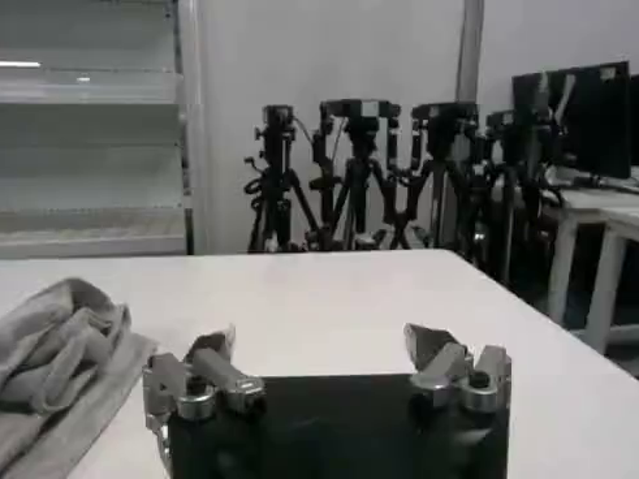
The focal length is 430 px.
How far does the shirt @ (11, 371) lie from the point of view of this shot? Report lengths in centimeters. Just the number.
30.5
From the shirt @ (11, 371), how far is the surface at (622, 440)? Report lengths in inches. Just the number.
17.7
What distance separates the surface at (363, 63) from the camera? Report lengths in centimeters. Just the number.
169.2
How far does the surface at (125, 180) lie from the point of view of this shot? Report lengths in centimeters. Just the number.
139.2
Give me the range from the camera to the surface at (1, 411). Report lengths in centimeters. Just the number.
31.6
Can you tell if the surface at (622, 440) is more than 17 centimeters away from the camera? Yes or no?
yes
